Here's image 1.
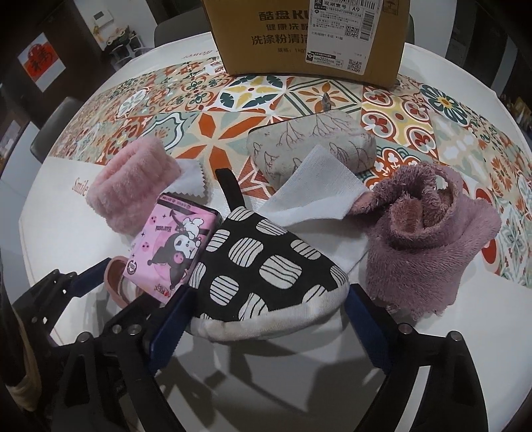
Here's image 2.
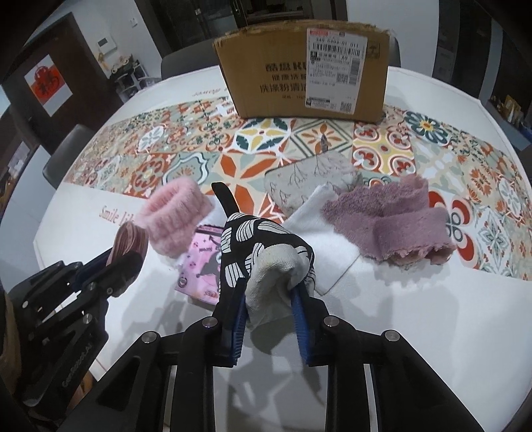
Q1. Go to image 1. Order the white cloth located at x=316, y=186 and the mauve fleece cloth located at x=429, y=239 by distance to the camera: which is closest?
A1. The mauve fleece cloth.

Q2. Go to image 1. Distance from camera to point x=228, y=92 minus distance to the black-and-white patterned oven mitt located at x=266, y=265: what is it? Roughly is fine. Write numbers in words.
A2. Twelve centimetres.

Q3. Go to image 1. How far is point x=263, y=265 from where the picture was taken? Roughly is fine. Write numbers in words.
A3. Ten centimetres.

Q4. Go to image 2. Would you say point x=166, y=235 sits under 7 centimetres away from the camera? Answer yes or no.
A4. No.

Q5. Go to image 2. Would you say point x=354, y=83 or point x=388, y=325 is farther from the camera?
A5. Point x=354, y=83.

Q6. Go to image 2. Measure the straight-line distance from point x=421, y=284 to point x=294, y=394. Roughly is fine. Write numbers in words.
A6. Fifteen centimetres.

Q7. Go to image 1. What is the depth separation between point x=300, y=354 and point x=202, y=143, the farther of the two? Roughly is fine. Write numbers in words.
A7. Seven centimetres.

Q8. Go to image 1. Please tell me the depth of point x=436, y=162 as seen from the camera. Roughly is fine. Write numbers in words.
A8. Fourteen centimetres.

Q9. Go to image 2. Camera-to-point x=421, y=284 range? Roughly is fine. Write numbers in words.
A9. Fifteen centimetres.

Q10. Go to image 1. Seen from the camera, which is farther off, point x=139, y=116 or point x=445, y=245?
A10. Point x=139, y=116.

